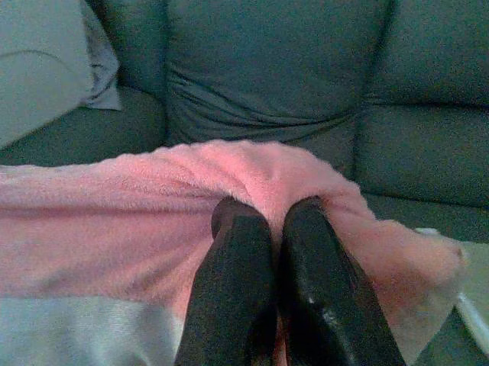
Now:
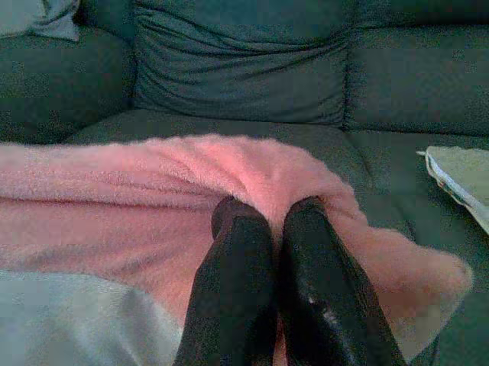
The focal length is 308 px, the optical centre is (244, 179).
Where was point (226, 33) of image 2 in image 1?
[253, 108]
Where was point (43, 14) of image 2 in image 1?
[93, 85]
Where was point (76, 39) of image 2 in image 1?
[119, 108]
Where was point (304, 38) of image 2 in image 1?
[321, 114]
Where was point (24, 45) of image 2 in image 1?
[81, 123]
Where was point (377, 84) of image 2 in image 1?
[382, 155]
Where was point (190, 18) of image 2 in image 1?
[222, 93]
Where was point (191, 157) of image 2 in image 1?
moved
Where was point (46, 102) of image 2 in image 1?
hidden
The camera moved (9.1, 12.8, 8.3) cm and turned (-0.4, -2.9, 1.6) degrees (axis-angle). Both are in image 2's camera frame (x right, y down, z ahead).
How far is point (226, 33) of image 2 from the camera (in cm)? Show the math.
In image 1: (253, 108)
Lens distortion: small
With the camera's turn undone = (253, 108) rotated by (0.4, 2.9, -1.6) degrees = (267, 105)
Parallax in y = 105 - 33 = 72 px
Pixels from centre = 105 - 179 = -74 px
Depth = (focal length · move down - pixels from centre · move ahead) / parallax = (308 · 12.8 - (-74) · 8.3) / 72 = (3942.4 - (-614.2)) / 72 = 4556.6 / 72 = 63.3 cm
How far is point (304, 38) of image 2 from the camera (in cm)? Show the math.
In image 1: (321, 114)
Lens distortion: small
With the camera's turn undone = (321, 114) rotated by (0.4, 2.9, -1.6) degrees = (336, 108)
Parallax in y = 108 - 38 = 70 px
Pixels from centre = 108 - 179 = -71 px
Depth = (focal length · move down - pixels from centre · move ahead) / parallax = (308 · 12.8 - (-71) · 8.3) / 70 = (3942.4 - (-589.3)) / 70 = 4531.7 / 70 = 64.7 cm
